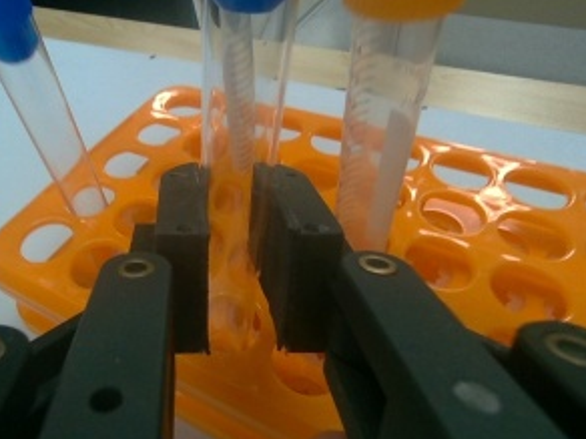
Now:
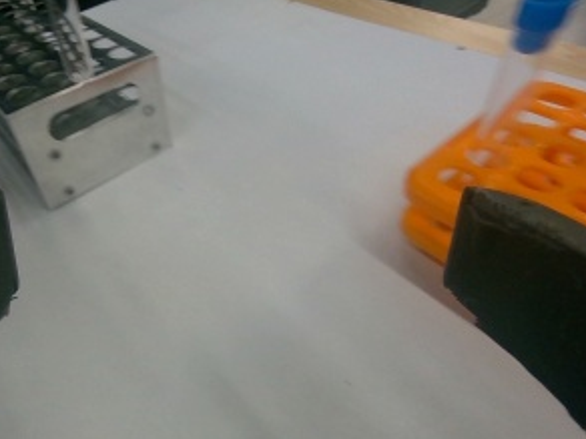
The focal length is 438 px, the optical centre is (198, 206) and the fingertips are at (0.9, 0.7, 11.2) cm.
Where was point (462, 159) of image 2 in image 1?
[61, 213]
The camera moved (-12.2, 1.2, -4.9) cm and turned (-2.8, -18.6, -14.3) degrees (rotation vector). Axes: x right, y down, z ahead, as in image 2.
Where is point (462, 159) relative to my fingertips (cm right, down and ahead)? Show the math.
Same point in image 1: (61, 213)
Lens distortion: small
With the camera's turn undone = (61, 213) rotated by (2.8, 18.6, 14.3) degrees = (211, 176)
Shift in x = 211 - 462 = -251 px
Pixels from centre = 211 - 198 = 13 px
Depth = (focal length × move right - pixels from centre × move ahead) / shift = (438 × (-12.2) - 13 × (-4.9)) / (-251) = (-5343.6 - (-63.7)) / (-251) = -5279.9 / (-251) = 21.0 cm
Right of the camera = (x - centre x) × depth / focal length = (462 - 198) × 21.0 / 438 = 12.7 cm
Down from the camera = (y - centre y) × depth / focal length = (159 - 206) × 21.0 / 438 = -2.3 cm
From the fingertips = (right, down, depth) - fingertips = (12.7, -2.3, 21.0) - (0.9, 0.7, 11.2) = (11.8, -3.0, 9.8) cm
Between the fingers? no
